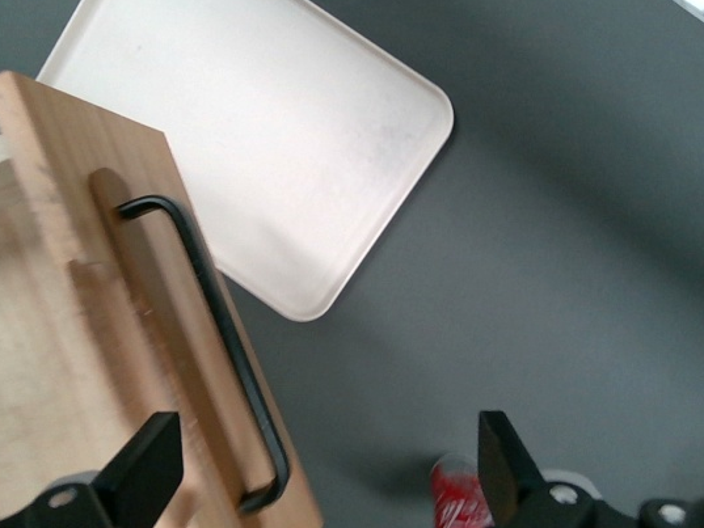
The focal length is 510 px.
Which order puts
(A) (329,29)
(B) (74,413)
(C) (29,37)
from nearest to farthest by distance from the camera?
(B) (74,413) < (A) (329,29) < (C) (29,37)

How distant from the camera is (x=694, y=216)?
0.470 meters

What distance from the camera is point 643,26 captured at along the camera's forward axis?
0.454 metres

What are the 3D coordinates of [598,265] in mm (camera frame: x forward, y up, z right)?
(485, -1, 238)

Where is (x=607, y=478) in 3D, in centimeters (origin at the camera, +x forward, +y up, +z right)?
(51.0, -21.7, 25.8)

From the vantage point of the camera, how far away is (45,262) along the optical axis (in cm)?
23.8

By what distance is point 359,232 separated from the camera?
50.6cm

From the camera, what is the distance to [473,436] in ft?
1.705

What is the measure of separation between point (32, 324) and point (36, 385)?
0.031m

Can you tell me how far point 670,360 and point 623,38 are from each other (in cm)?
31.2

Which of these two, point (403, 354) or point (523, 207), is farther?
point (403, 354)

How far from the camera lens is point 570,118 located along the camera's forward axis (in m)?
0.471

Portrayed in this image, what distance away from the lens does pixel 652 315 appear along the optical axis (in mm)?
485

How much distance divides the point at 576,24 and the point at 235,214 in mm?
376

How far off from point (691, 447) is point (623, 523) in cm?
50.8

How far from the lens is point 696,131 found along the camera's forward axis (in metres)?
0.460

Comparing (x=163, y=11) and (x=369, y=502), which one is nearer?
(x=163, y=11)

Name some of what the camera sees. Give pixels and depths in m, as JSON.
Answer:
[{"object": "red can", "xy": [455, 503], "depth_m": 0.442}, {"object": "handle", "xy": [226, 338], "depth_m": 0.210}]
